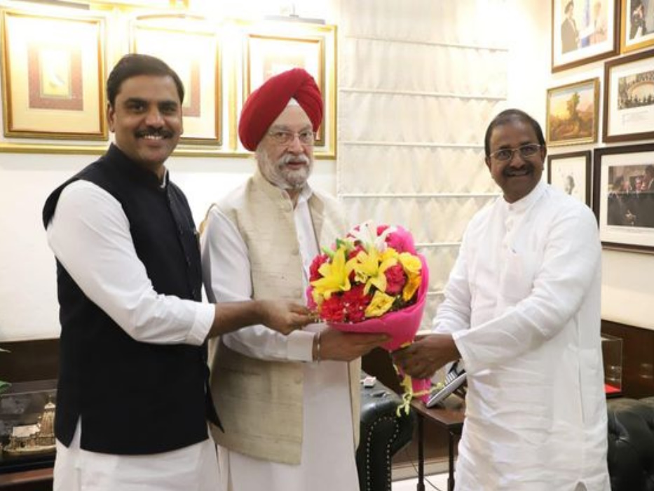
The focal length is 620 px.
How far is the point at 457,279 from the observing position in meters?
2.11

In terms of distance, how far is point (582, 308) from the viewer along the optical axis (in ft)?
5.87

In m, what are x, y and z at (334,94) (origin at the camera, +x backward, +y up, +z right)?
(-3.35, 0.82, 0.04)

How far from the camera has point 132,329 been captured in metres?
1.38

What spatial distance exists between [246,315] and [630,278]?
2.43m

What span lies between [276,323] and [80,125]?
193 centimetres

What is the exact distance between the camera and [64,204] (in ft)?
4.53

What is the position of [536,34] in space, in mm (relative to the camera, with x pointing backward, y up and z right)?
(-3775, 1290, 1279)

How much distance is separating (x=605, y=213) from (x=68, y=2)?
2885 mm

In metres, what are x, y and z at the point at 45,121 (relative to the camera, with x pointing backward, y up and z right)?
(-2.87, 0.57, -1.30)

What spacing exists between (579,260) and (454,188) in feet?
6.31

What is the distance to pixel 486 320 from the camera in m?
1.90

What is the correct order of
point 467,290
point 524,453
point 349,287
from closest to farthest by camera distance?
point 349,287
point 524,453
point 467,290

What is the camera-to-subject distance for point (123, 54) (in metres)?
2.96

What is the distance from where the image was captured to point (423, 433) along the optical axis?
11.0ft

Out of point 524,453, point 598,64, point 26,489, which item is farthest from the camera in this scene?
point 598,64

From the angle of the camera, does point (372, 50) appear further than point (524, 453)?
Yes

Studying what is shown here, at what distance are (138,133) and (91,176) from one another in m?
0.16

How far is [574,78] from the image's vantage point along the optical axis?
3.50 m

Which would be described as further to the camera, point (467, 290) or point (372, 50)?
point (372, 50)

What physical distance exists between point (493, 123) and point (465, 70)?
1.81m

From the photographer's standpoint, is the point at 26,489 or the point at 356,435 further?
the point at 26,489

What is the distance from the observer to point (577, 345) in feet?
5.81
